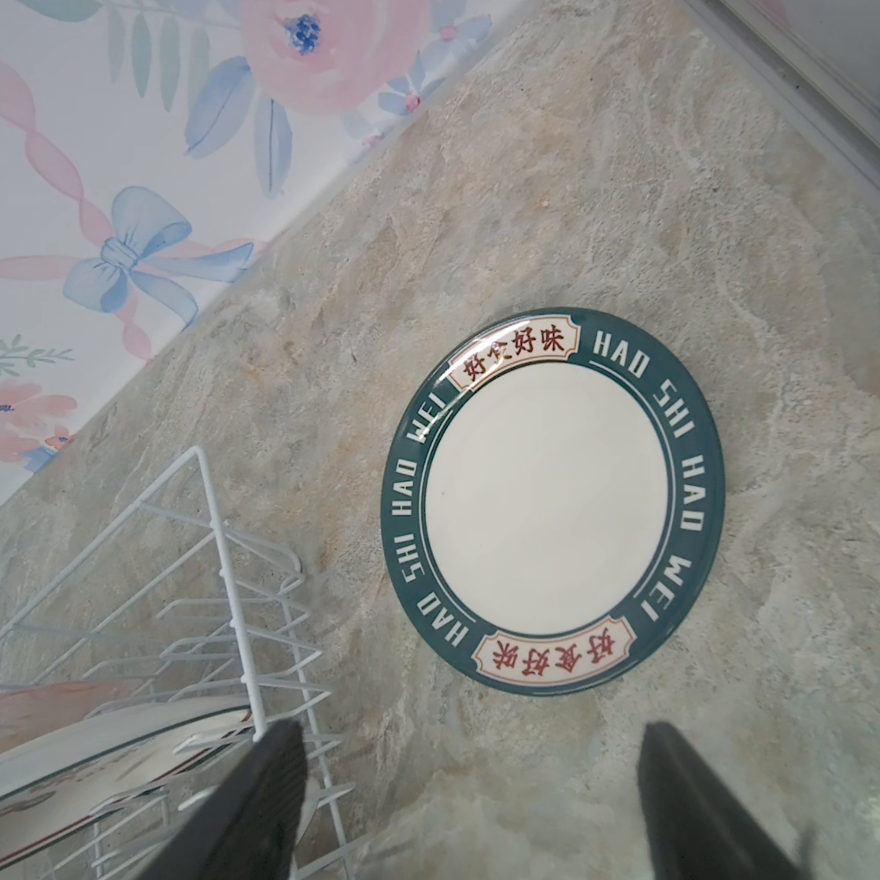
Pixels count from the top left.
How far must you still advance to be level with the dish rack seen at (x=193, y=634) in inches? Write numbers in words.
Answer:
ten inches
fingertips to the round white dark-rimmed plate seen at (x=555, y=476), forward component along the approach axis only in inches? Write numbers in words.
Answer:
eight inches
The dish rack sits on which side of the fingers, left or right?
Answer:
left
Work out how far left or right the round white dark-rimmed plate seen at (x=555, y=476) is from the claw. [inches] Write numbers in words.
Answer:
right two inches
